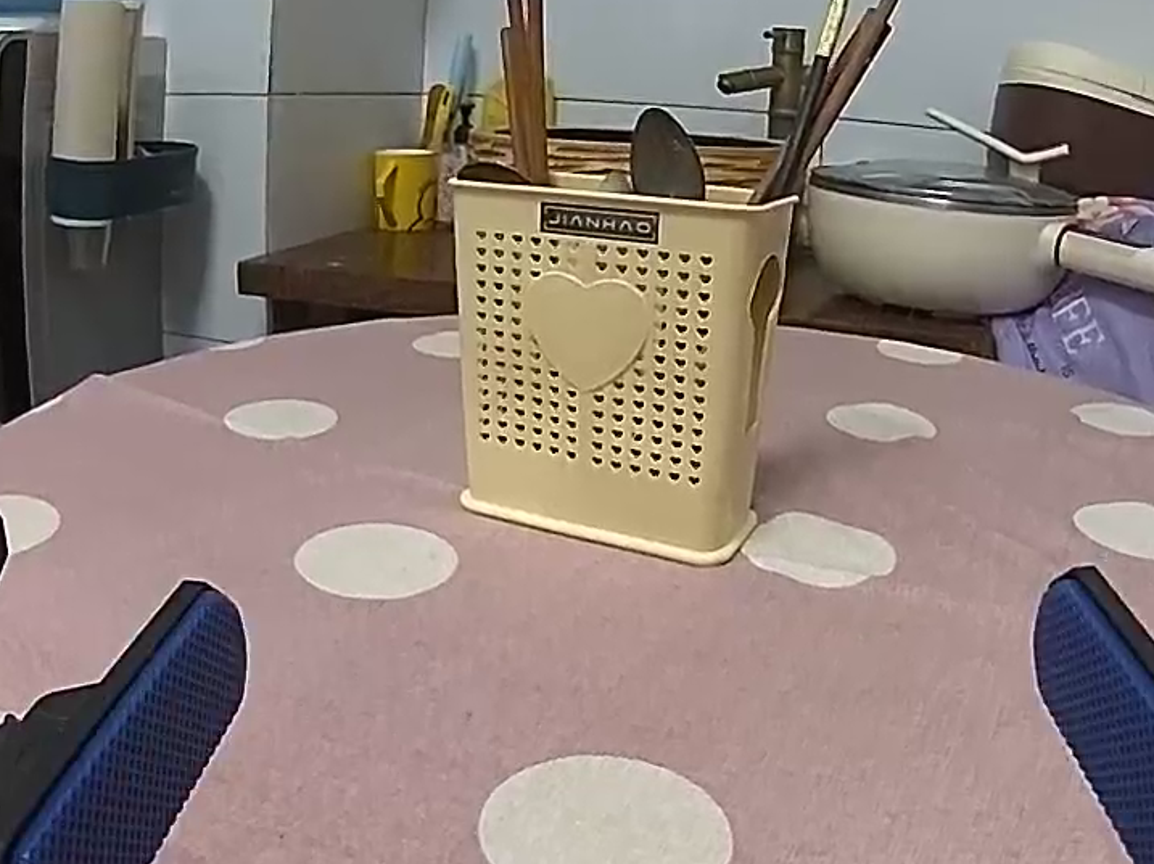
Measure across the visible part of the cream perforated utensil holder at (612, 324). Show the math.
True size ≈ 13.5 cm
Opposite edges: (463, 367), (763, 382)
Size in pixels = √((763 − 463)² + (382 − 367)²) = 300 px
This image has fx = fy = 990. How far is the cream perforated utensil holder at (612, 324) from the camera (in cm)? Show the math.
Depth = focal length × true size ÷ size in pixels = 990 × 13.5 ÷ 300 = 44.5 cm
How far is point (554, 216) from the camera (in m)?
0.407
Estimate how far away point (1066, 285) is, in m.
0.882
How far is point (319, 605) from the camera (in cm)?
35.7
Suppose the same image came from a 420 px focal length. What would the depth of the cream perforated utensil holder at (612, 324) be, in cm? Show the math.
Depth = focal length × true size ÷ size in pixels = 420 × 13.5 ÷ 300 = 18.9 cm
